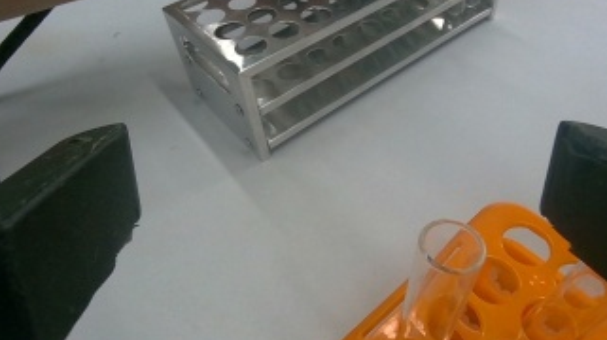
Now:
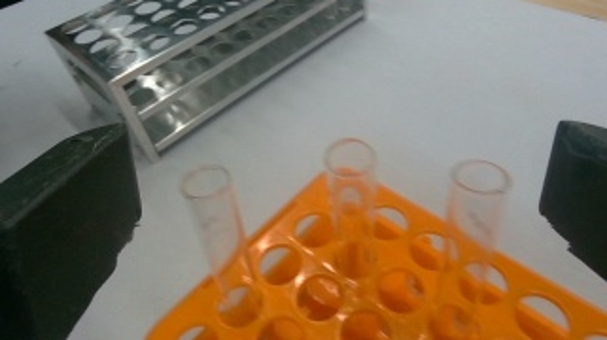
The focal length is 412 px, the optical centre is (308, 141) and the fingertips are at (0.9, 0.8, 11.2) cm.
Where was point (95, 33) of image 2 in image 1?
[218, 13]
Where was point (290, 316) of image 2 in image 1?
out of view
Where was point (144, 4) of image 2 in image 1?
out of view
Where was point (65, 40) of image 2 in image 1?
[185, 19]
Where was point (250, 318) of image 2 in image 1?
out of view
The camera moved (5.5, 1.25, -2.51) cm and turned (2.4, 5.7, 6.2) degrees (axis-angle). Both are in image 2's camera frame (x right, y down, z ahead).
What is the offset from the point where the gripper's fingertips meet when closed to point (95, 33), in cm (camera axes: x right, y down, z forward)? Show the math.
Same point in image 1: (218, 13)
Lens distortion: small
Corrected for the turn = (218, 13) rotated by (-2.4, -5.7, -6.2) degrees = (163, 41)
Disparity in x = 163 - 95 = 68 px
Pixels from centre = 163 - 308 = -145 px
Depth = (focal length × move right - pixels from centre × move ahead) / disparity = (412 × 5.5 - (-145) × (-2.51)) / 68 = (2266 - 363.95) / 68 = 1902.05 / 68 = 28.0 cm
Right of the camera ≈ -14.6 cm
Down from the camera ≈ -7.4 cm
From the fingertips = (right, down, depth) - fingertips = (-14.6, -7.4, 28.0) - (0.9, 0.8, 11.2) = (-15.5, -8.2, 16.8) cm
Between the fingers? no
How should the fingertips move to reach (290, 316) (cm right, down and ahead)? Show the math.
Same point in image 1: out of view, so can't triangulate
Estimated depth ≈ 15.5 cm
Right of the camera = (x - centre x) × depth / focal length = (290 - 308) × 15.5 / 412 = -0.7 cm
Down from the camera = (y - centre y) × depth / focal length = (316 - 141) × 15.5 / 412 = 6.6 cm
From the fingertips = (right, down, depth) - fingertips = (-0.7, 6.6, 15.5) - (0.9, 0.8, 11.2) = (-1.6, 5.8, 4.3) cm
Between the fingers? no
